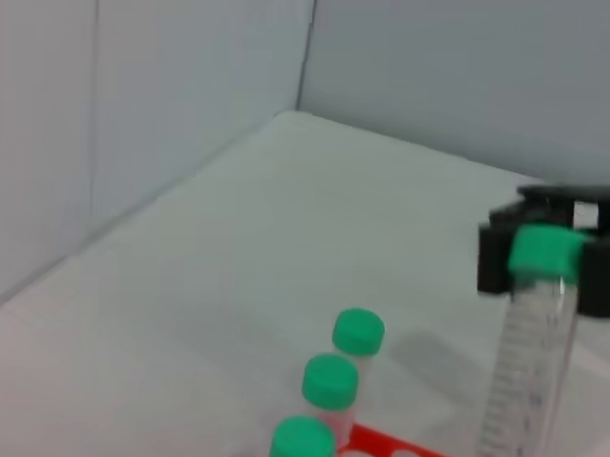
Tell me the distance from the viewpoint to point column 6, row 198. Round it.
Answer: 17 in
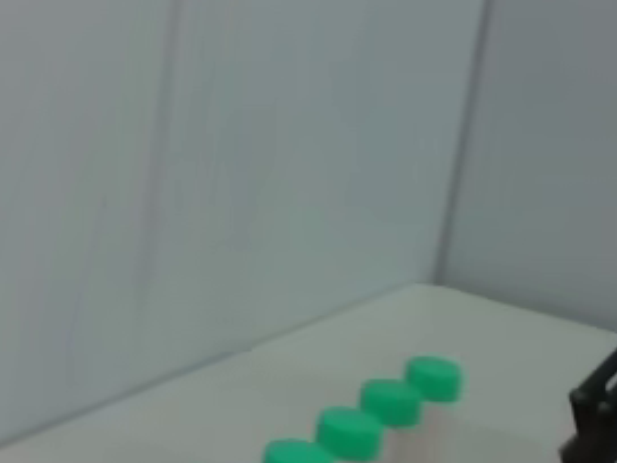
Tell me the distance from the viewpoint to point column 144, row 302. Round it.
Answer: 29 in
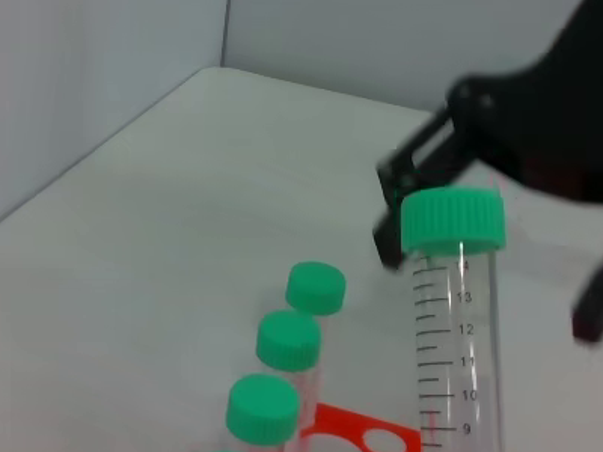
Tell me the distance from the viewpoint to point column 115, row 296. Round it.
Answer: 20 in
